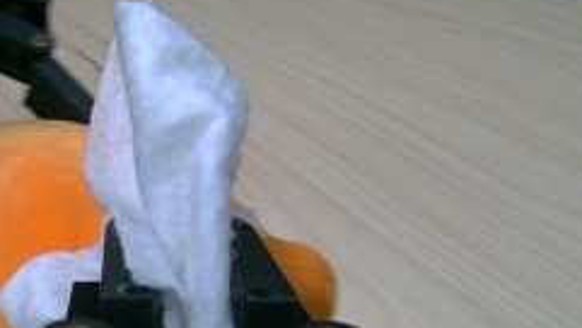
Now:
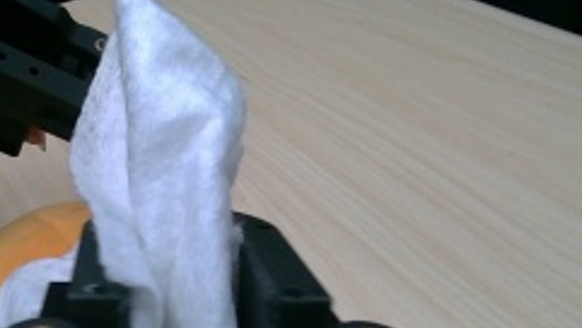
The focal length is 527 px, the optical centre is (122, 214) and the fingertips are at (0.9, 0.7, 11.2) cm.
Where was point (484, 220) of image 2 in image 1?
[449, 167]
